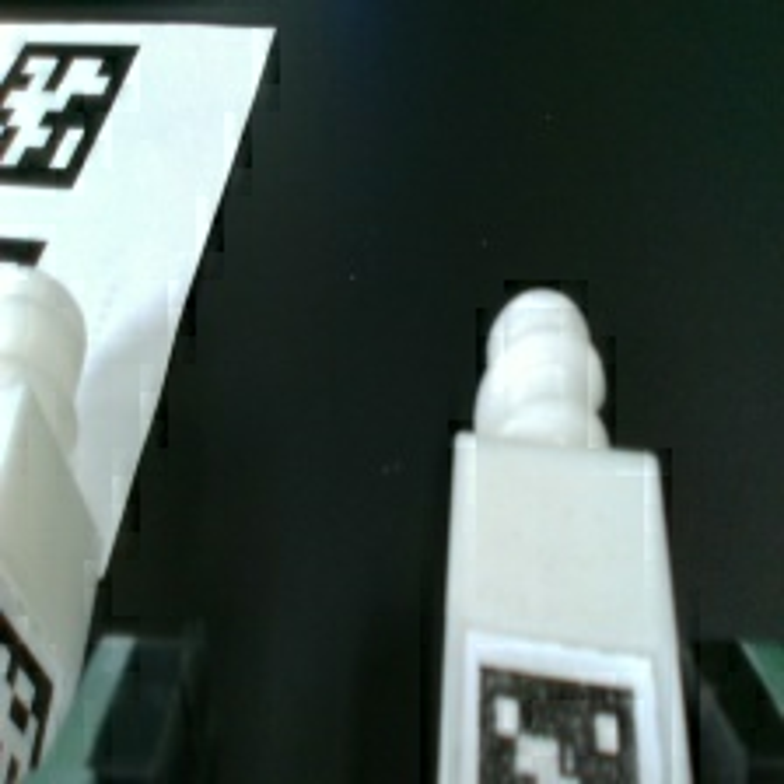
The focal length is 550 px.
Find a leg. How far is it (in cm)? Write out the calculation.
Pixel: (561, 526)
Edge pixels: (453, 537), (666, 537)
Size in the image = 666 - 453 = 213 px
True size ≈ 3.2 cm
Distance from the camera = focal length × true size / size in the image = 550 × 3.2 / 213 = 8.3 cm
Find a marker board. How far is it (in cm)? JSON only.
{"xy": [134, 194], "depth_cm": 17.5}
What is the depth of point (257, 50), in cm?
20.4
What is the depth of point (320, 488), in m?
0.127
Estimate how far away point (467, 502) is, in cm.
8.8
